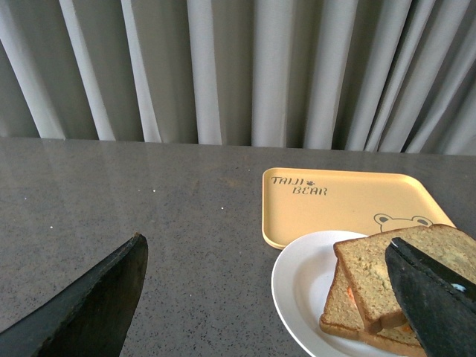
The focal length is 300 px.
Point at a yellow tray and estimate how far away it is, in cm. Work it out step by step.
Position in the image: (305, 201)
Opposite edges: (262, 208), (440, 208)
Size in the image = 440 - 262 = 178 px
Real size ~ 30.2 cm
Distance = focal length * real size / size in the image = 300 * 30.2 / 178 = 50.9 cm
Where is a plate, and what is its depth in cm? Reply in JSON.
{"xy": [303, 271], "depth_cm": 37.9}
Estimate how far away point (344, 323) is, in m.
0.314
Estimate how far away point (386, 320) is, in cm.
27.4
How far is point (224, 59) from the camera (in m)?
0.612
